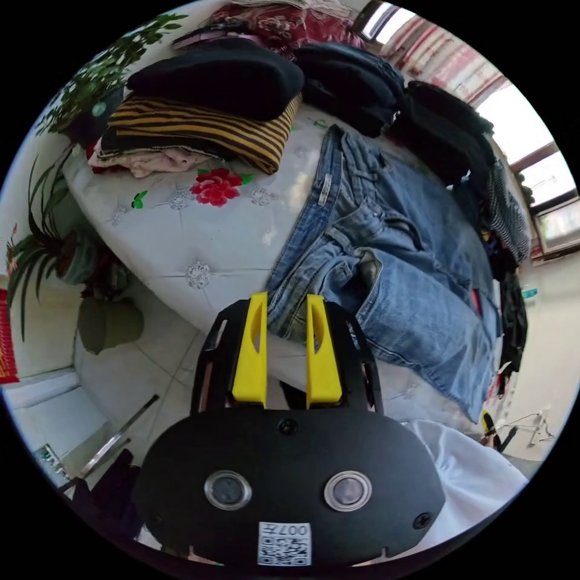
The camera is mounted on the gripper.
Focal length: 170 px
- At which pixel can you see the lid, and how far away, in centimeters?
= Not in view.
